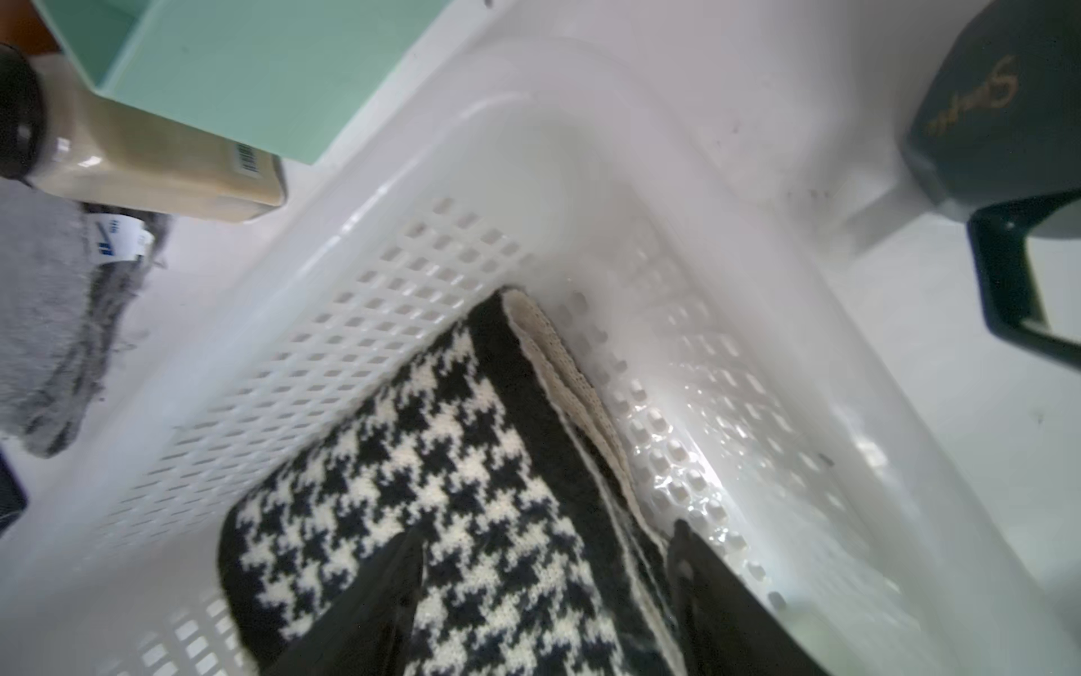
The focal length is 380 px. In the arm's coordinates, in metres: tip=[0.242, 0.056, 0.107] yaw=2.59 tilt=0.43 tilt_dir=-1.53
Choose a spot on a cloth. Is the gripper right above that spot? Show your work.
Cloth: at (478, 452)
Spot straight below the gripper: (572, 474)
Offset right in the picture ~ -0.035 m
Offset up in the picture ~ 0.004 m
Picture right, in the arm's axes = (cos(yaw), sin(yaw)) = (cos(2.59), sin(2.59)) = (-0.852, 0.524)
Picture up, in the arm's axes = (-sin(yaw), cos(yaw)) = (-0.524, -0.852)
Move = offset right * picture right + offset up * picture up = -0.035 * (-0.852, 0.524) + 0.004 * (-0.524, -0.852) = (0.028, -0.022) m
Goal = tip + move = (0.242, 0.056) + (0.028, -0.022) = (0.270, 0.034) m
Length of the move = sqrt(0.028**2 + (-0.022)**2) = 0.036 m
Lined up (within 0.02 m)? 0.036 >= 0.02, so no
